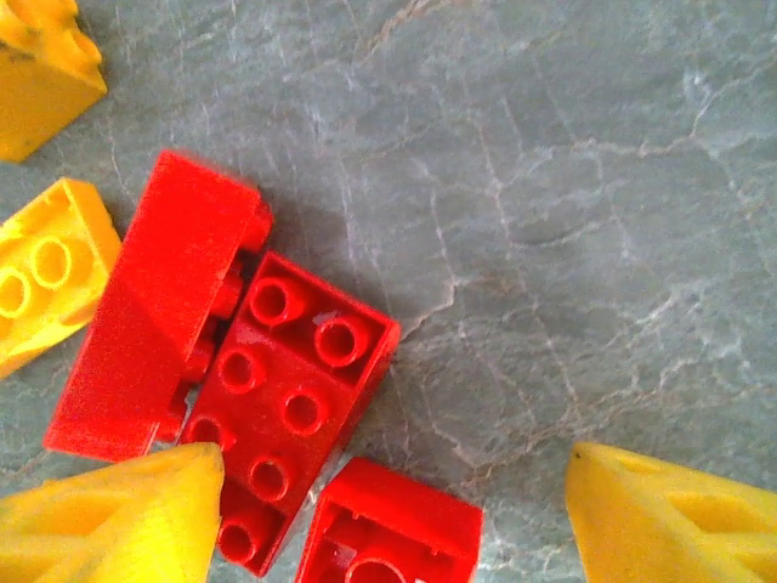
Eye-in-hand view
the flat red brick at (284, 407) left-right relation to gripper: Left.
jaw alignment to the small red brick at (389, 530): 1 mm to the left / 12 mm down.
forward gap from the jaw tips along the gripper's pointing direction to the flat red brick at (284, 407): 6 mm.
vertical aim offset for the flat red brick at (284, 407), gripper frame: 10 mm up.
